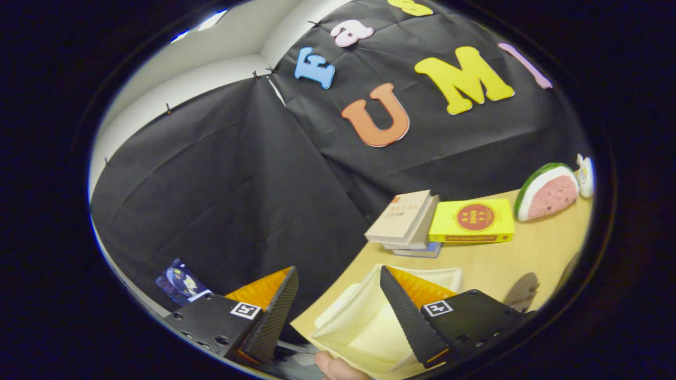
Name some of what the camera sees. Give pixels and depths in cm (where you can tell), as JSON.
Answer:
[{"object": "dark printed packet", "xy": [180, 282]}, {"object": "flat yellow box", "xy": [473, 221], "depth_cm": 39.3}, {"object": "watermelon-slice toy", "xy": [546, 191]}, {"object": "light wooden table", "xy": [533, 258]}]

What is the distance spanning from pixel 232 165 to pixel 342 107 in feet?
2.468

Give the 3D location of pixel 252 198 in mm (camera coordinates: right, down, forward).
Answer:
(-517, 40, 874)

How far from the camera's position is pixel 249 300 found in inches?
2.77

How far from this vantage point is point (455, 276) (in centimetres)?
20.4

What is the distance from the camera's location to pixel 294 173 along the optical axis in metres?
1.005

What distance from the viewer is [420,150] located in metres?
0.724

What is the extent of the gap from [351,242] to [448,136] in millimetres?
889

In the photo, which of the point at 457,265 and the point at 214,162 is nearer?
the point at 457,265

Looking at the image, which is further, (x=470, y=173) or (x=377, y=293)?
(x=470, y=173)

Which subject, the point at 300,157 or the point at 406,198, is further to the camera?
the point at 300,157

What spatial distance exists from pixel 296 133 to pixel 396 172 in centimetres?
71.1

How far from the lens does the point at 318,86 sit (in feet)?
2.892

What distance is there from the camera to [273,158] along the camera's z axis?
0.962 meters

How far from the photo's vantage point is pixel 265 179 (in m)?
0.935

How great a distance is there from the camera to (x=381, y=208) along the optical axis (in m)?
1.035

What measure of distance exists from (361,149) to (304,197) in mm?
459

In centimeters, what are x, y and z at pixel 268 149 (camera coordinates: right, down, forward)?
(-46.4, -30.9, 95.3)
